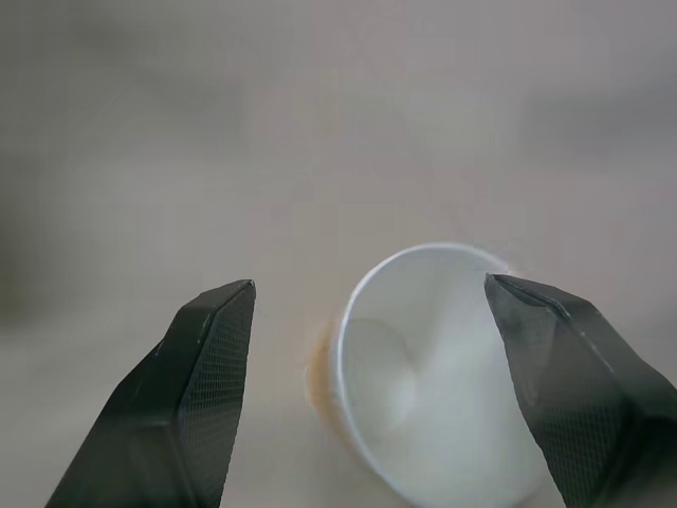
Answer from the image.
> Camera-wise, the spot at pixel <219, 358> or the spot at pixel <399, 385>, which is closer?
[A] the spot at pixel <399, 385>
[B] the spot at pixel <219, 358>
B
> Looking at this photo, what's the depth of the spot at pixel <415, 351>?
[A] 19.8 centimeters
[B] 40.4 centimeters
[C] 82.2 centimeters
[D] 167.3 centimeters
A
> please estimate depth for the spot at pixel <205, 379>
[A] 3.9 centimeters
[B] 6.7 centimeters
B
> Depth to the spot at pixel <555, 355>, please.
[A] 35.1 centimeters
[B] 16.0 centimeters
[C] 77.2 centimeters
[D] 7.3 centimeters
D
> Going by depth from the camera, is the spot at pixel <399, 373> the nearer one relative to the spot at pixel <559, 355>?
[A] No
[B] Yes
A
